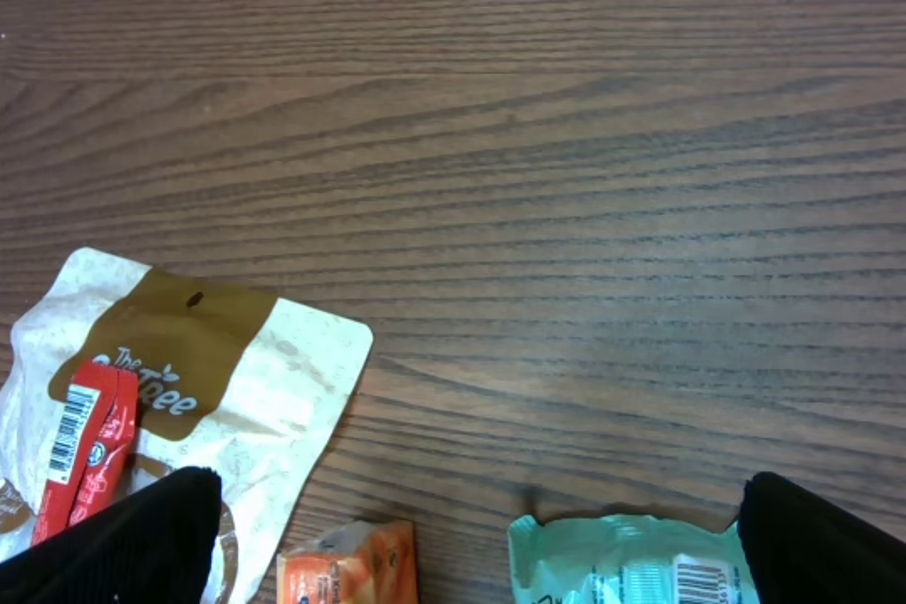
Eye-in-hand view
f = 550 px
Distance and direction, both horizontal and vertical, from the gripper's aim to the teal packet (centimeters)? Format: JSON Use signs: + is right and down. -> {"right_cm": 4.1, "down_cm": 6.9}
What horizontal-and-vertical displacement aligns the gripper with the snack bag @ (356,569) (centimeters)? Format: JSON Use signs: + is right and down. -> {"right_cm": -3.5, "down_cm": 5.9}
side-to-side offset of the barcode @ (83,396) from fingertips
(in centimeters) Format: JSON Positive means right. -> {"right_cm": -14.5}
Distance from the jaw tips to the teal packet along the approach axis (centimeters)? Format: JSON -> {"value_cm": 4.5}
